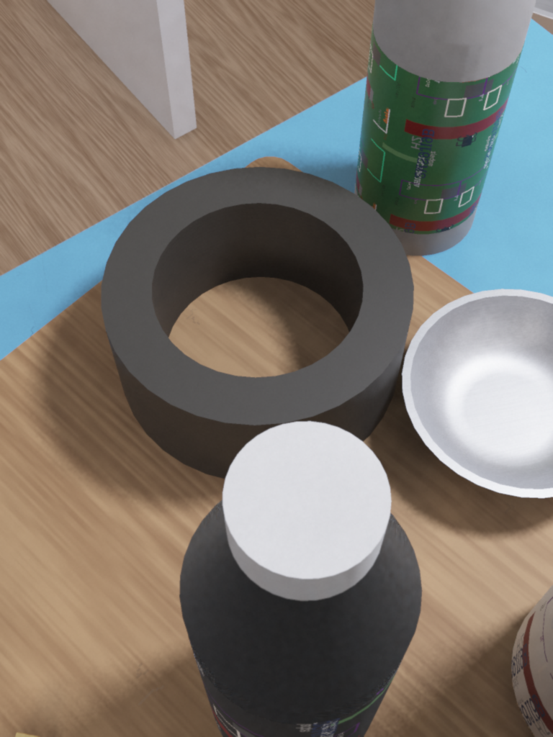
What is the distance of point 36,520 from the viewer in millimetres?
344

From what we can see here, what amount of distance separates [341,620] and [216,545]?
3.0 centimetres

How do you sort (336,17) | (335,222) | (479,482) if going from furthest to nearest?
1. (336,17)
2. (335,222)
3. (479,482)

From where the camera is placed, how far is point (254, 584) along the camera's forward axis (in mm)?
180

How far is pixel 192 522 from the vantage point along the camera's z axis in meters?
0.343

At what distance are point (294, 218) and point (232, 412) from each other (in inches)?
3.52

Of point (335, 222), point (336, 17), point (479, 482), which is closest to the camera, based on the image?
point (479, 482)

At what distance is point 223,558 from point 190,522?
15.7 cm

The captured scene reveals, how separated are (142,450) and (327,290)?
0.100m

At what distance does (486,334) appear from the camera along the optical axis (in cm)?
37.1

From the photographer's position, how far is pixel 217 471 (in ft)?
1.139

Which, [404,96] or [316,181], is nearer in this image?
[404,96]

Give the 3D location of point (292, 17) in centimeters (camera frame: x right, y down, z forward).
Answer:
(3.2, -69.3, 185.7)

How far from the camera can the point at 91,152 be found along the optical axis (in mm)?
1679

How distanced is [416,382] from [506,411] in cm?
3.9

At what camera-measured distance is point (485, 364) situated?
372mm

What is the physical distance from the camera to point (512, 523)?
0.343m

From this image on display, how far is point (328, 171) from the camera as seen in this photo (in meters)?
0.428

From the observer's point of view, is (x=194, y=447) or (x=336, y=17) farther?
(x=336, y=17)

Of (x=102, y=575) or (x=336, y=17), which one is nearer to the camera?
(x=102, y=575)

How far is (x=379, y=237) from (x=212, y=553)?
0.602 ft

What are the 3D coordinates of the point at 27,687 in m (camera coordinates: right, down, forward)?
(-0.083, 0.107, 0.314)

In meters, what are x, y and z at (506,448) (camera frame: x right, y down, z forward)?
(0.087, 0.030, 0.354)
